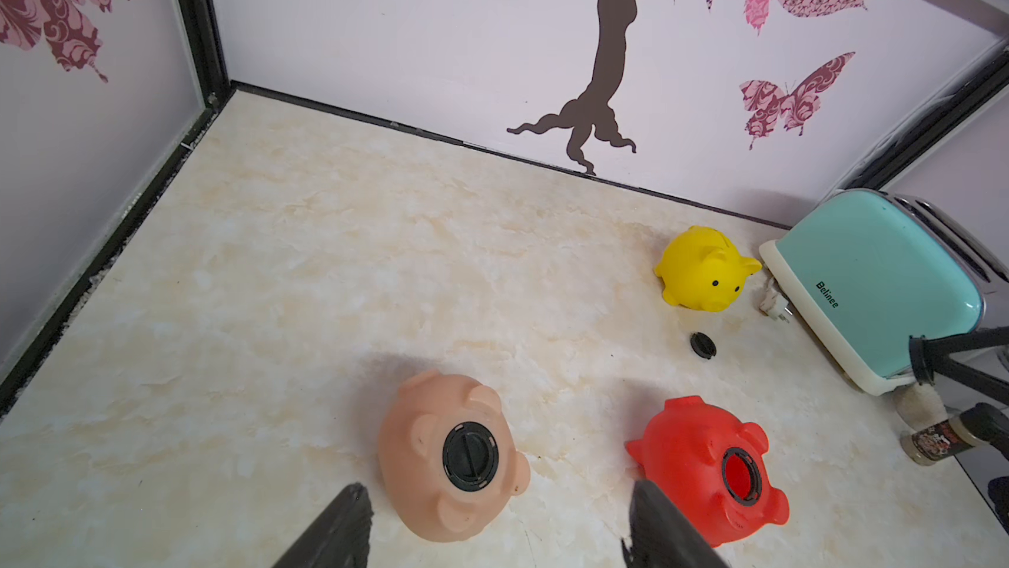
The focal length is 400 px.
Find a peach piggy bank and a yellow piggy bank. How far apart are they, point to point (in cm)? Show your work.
Peach piggy bank: at (453, 467), depth ≈ 27.8 cm
Yellow piggy bank: at (704, 271), depth ≈ 52.9 cm
Difference in the image plane ≈ 33.8 cm
Depth difference = 52.9 - 27.8 = 25.1 cm
Distance = sqrt(difference in the image plane^2 + depth difference^2) = sqrt(33.8^2 + 25.1^2) = 42.1 cm
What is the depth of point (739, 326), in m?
0.61
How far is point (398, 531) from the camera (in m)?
0.33
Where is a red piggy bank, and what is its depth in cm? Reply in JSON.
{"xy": [697, 452], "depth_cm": 34.5}
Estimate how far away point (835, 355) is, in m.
0.62
